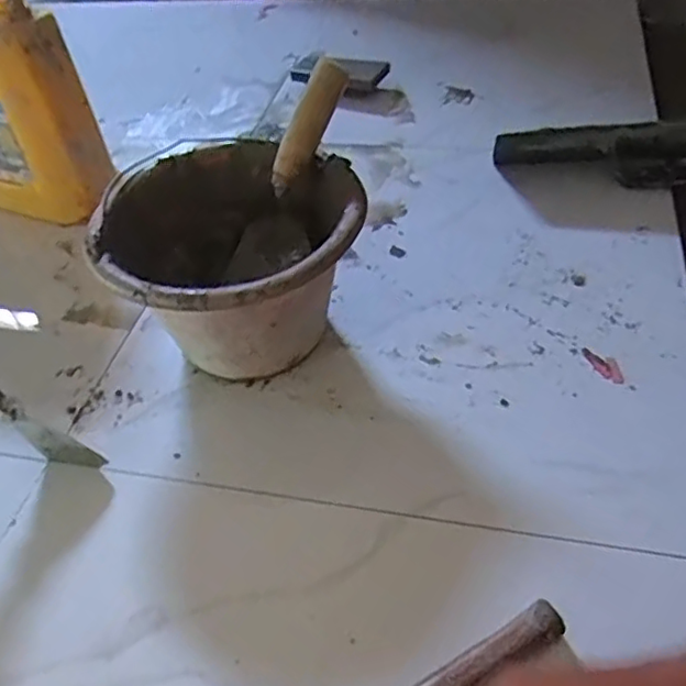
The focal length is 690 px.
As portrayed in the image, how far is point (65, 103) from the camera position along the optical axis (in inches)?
32.90

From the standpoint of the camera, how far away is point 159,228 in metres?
0.710

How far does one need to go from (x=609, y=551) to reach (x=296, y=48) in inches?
49.11

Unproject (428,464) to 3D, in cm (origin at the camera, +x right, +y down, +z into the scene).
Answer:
(7.6, 10.8, 61.1)

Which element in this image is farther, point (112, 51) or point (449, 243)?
point (112, 51)

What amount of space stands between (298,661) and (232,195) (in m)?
0.480

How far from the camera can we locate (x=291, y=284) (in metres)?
0.575

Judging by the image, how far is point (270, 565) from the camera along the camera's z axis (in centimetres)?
56.3

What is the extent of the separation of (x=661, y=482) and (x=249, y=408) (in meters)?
0.381

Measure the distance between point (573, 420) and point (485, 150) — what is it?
1.712ft

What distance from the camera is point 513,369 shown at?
0.685 m

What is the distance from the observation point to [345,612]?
0.531 metres

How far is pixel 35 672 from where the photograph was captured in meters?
0.507

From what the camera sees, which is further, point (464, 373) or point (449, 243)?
point (449, 243)

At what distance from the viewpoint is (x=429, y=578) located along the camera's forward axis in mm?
540

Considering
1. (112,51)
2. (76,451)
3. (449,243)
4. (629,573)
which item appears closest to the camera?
(629,573)

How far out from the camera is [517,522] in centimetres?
56.6

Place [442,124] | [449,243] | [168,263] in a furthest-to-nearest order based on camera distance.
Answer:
1. [442,124]
2. [449,243]
3. [168,263]

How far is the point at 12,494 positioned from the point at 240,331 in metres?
0.256

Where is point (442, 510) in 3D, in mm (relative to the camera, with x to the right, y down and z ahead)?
(84, 141, 578)

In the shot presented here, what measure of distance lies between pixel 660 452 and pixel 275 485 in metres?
0.344

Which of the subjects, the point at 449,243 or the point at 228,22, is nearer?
the point at 449,243

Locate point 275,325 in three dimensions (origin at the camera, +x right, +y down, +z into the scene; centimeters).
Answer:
(-6.2, -1.6, 63.0)
